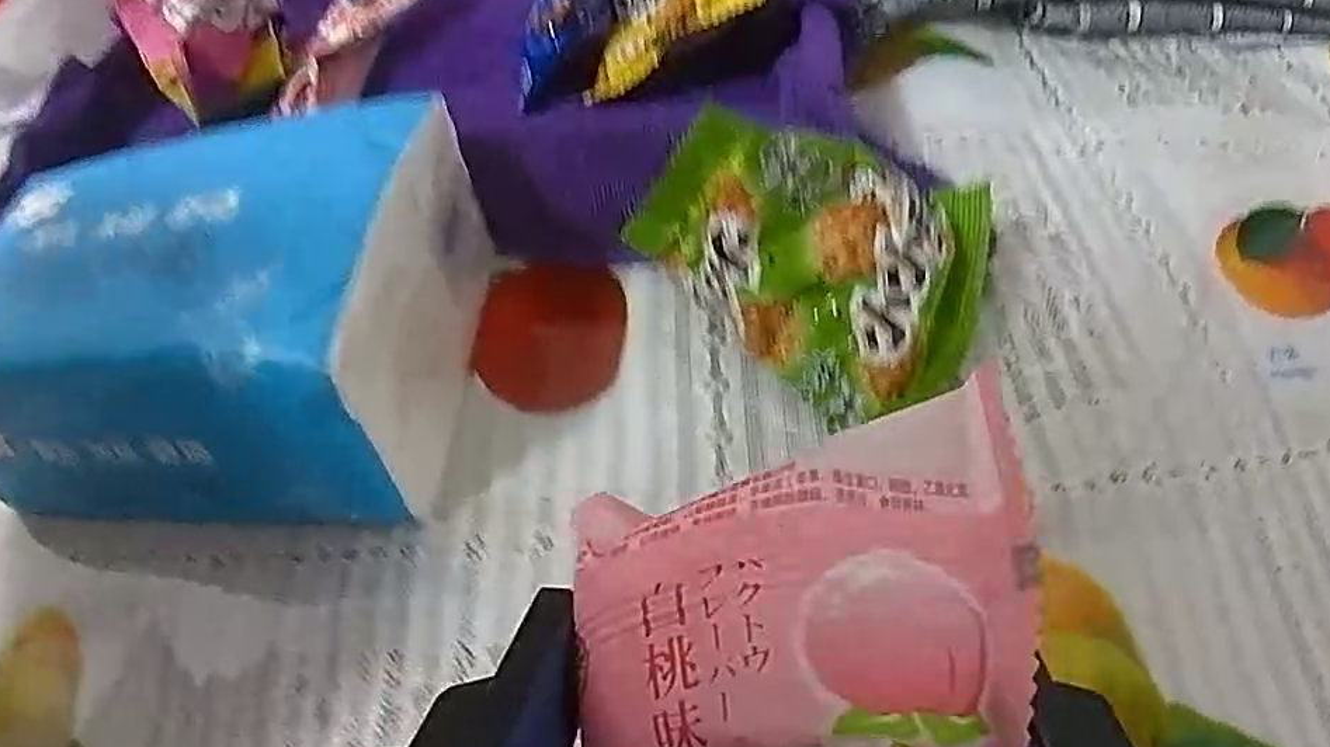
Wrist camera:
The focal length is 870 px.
<question>In the image, going from the pink peach snack packet seen at x=799, y=645 to the green snack packet seen at x=827, y=266, is the direction up or down?</question>
<answer>Up</answer>
<question>Thinking about the pink peach snack packet seen at x=799, y=645, would the green snack packet seen at x=827, y=266 need to go farther away from the camera or closer to the camera to end up in the same spot?</question>
<answer>Closer</answer>
<question>Quick check: is the green snack packet seen at x=827, y=266 more than 21 millimeters wide?</question>
<answer>Yes</answer>
